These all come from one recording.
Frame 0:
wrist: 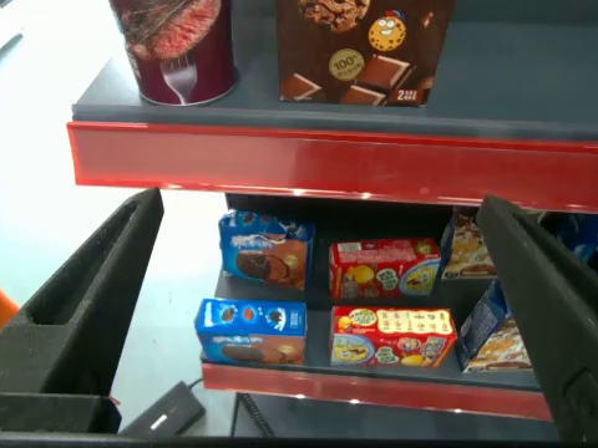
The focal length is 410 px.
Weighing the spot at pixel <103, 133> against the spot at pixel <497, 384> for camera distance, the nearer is the spot at pixel <103, 133>.
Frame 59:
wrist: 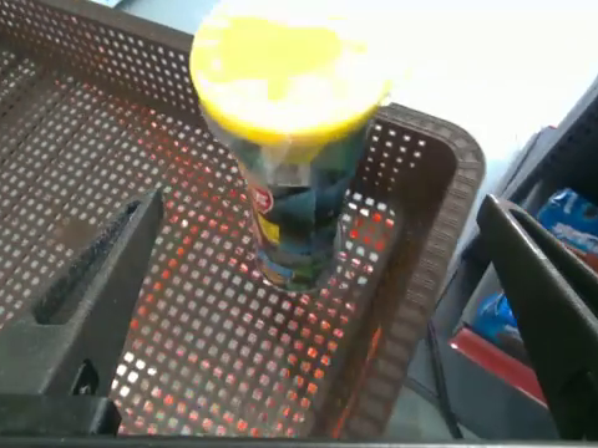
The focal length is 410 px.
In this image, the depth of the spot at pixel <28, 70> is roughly 42.8 cm.
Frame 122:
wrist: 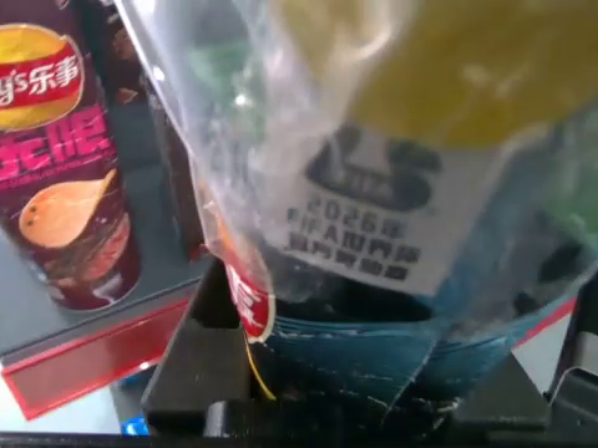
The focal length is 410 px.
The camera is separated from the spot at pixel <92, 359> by 24.1 cm.
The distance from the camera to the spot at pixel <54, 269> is 20.9 cm.
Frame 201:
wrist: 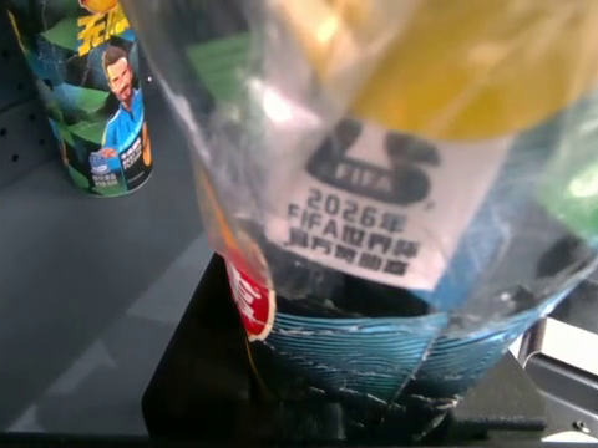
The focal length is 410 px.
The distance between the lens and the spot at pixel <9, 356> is 22.1 cm.
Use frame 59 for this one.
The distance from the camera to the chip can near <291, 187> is 15.7 cm.
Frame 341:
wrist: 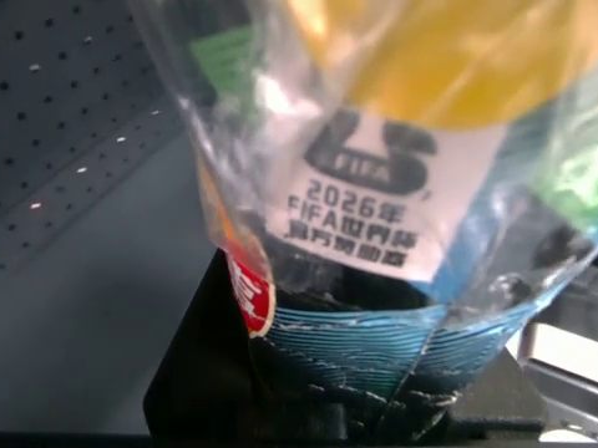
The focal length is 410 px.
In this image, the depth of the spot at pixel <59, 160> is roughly 33.1 cm.
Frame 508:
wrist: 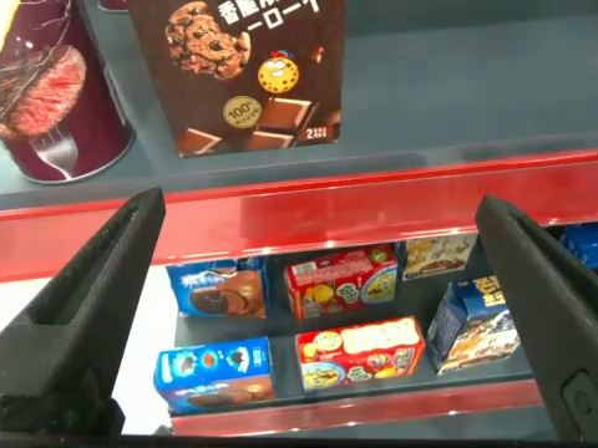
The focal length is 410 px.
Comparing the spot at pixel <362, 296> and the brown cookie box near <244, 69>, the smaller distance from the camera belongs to the brown cookie box near <244, 69>.
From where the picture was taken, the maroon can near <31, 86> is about 17.5 cm away.
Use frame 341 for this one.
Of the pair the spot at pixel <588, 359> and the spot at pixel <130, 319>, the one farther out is the spot at pixel <588, 359>.
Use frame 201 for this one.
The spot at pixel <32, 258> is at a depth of 26.6 cm.
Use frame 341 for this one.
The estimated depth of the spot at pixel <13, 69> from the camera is 26.7 cm.
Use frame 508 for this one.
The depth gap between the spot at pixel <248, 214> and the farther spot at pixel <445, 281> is 39.0 cm.
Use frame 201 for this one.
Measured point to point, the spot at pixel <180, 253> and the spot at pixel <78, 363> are 9.6 cm apart.
